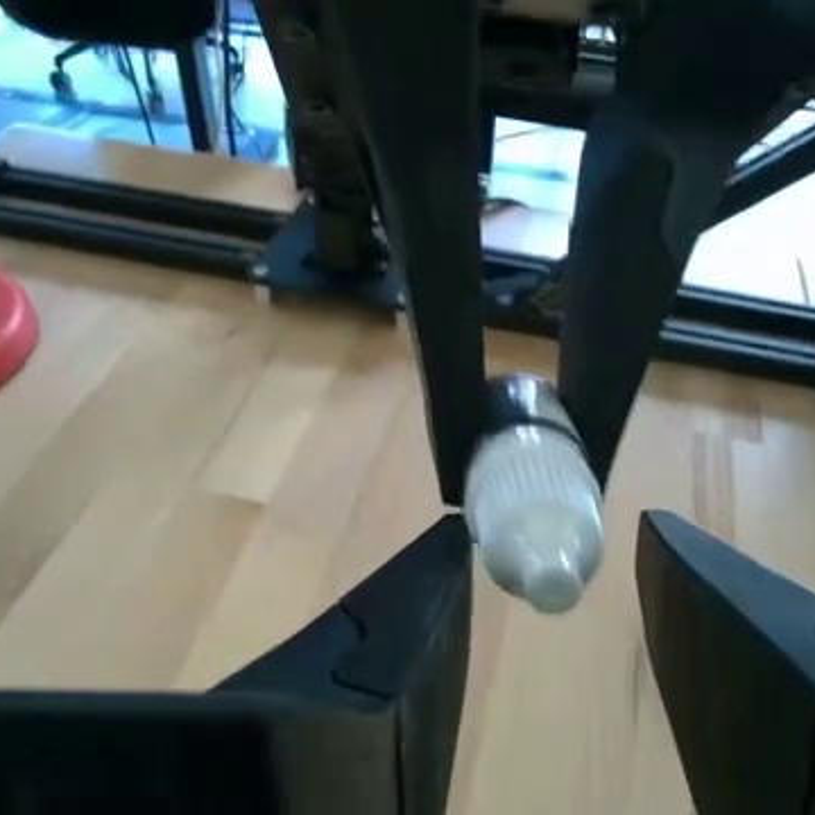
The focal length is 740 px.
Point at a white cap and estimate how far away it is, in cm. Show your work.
Position in the image: (542, 519)
Edges: (467, 519), (598, 519)
Span in pixels = 598 - 467 = 131 px
Actual span: about 1.7 cm
Distance from the camera = focal length * actual span / span in pixels = 740 * 1.7 / 131 = 9.6 cm
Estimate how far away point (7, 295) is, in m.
0.49
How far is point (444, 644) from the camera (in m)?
0.08
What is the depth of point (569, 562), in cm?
8.8
